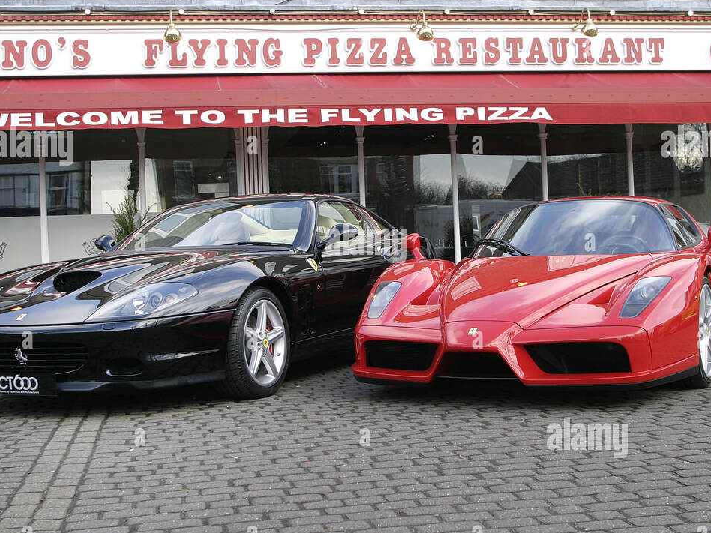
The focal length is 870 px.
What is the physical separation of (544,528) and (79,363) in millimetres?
3023

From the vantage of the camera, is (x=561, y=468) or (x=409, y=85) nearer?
(x=561, y=468)

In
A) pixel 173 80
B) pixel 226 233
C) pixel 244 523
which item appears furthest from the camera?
pixel 173 80

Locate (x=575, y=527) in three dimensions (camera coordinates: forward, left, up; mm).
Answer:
(2973, -756, -897)

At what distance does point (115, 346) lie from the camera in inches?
194

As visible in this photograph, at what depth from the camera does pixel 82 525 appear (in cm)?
320

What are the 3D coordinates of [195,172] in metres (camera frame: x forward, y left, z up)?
(12.40, 2.27, 1.33)

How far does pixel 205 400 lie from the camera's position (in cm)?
568

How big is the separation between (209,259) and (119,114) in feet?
18.4

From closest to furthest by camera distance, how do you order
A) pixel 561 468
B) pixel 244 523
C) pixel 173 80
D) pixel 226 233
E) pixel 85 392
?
pixel 244 523 → pixel 561 468 → pixel 85 392 → pixel 226 233 → pixel 173 80

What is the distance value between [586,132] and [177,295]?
31.3ft

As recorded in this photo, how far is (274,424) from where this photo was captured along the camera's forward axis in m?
4.86

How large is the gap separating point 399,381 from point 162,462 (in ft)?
5.41

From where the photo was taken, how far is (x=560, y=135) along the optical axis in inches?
519

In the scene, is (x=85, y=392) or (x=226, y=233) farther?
(x=226, y=233)

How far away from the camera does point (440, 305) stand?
539cm

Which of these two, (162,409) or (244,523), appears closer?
(244,523)

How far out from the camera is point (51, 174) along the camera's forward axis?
1200 centimetres

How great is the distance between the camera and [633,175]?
43.9ft

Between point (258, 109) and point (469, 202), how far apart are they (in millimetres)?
3702

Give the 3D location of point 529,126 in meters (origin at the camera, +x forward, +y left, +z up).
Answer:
(13.12, -2.63, 2.11)

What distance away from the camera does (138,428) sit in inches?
192

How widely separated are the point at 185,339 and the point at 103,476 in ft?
4.29
